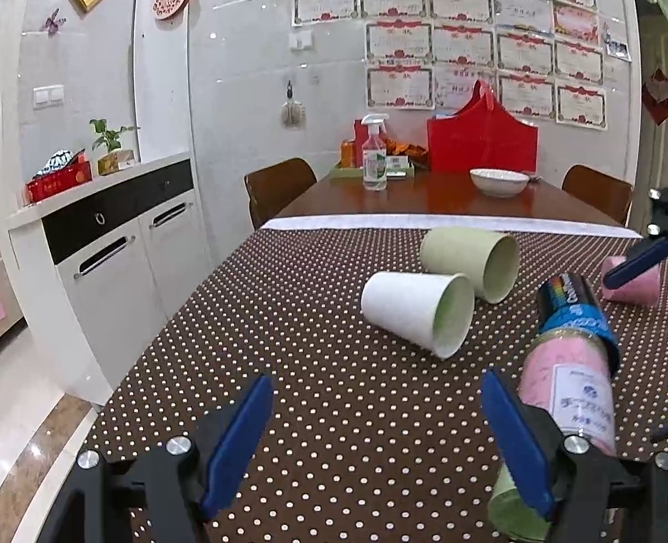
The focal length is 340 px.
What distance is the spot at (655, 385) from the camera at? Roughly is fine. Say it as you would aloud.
nineteen centimetres

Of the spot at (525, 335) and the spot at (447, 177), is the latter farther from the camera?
yes

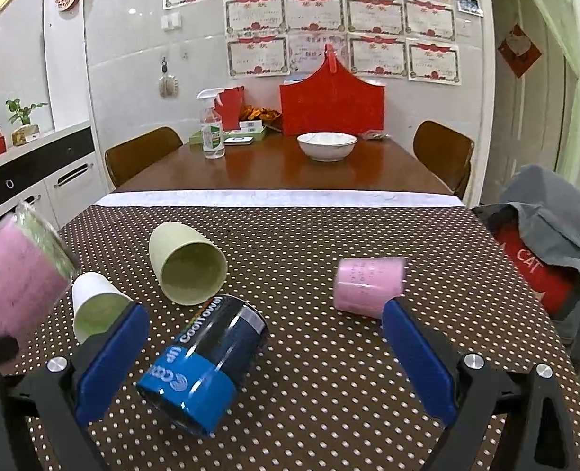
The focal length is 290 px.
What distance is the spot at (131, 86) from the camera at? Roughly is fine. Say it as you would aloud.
one hundred nineteen centimetres

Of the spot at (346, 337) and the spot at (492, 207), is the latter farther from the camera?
yes

